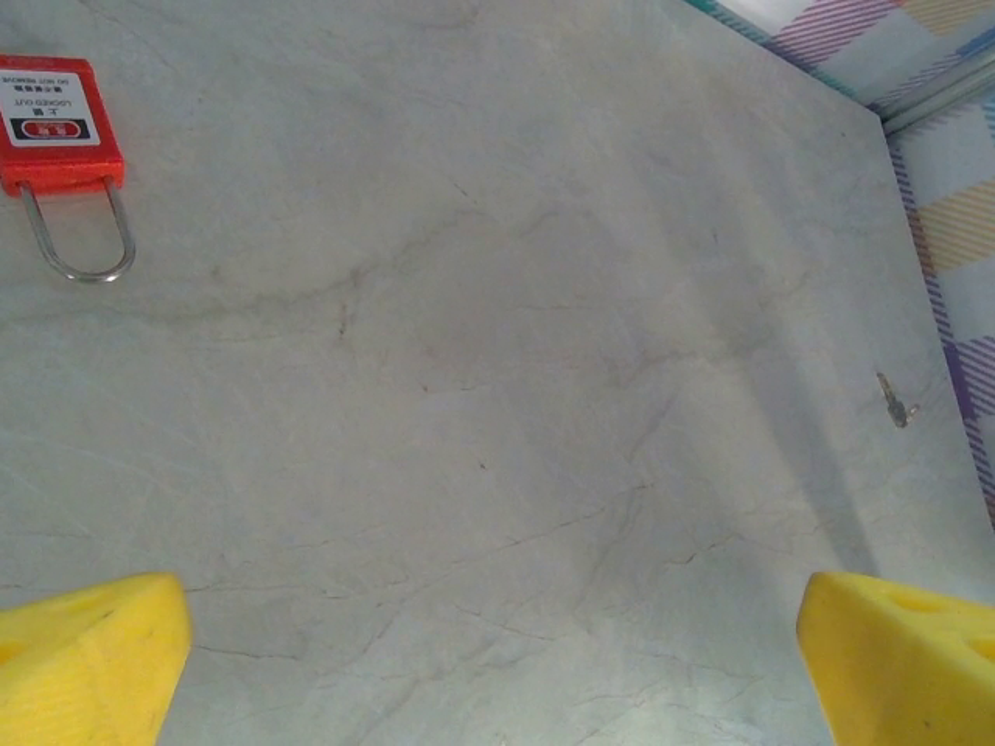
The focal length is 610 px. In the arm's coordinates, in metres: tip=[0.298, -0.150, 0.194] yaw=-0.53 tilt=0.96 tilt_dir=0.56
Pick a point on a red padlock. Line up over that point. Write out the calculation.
Red padlock: pixel (59, 125)
Going straight down, the gripper lands at: (236, 605)
Gap right in the image ≈ -0.089 m
Gap up in the image ≈ 0.166 m
Image right, in the arm's axes = (cos(yaw), sin(yaw)) = (cos(-0.53), sin(-0.53)) = (0.863, -0.506)
Image up, in the arm's axes = (-sin(yaw), cos(yaw)) = (0.506, 0.863)
Move = gap right × image right + gap up × image up = -0.089 × (0.863, -0.506) + 0.166 × (0.506, 0.863) = (0.007, 0.188) m
Goal = tip + move = (0.298, -0.150) + (0.007, 0.188) = (0.305, 0.038) m
Length of the move = √(0.007² + 0.188²) = 0.188 m
Lined up to begin with (within 0.02 m)? 0.188 ≥ 0.02, so no
